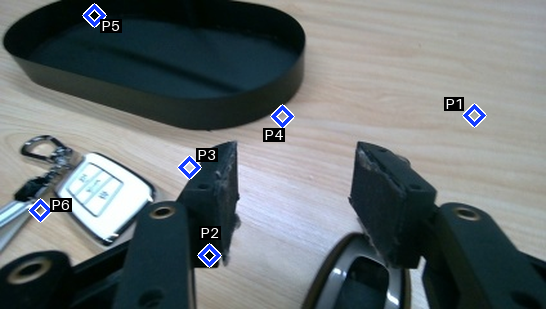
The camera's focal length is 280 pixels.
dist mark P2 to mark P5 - 37.7 centimetres.
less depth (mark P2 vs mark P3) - Mark P2.
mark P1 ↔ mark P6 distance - 30.5 centimetres.
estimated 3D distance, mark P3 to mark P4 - 7.9 centimetres.
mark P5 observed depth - 33.3 centimetres.
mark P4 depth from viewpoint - 21.7 centimetres.
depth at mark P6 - 17.1 centimetres.
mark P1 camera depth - 21.0 centimetres.
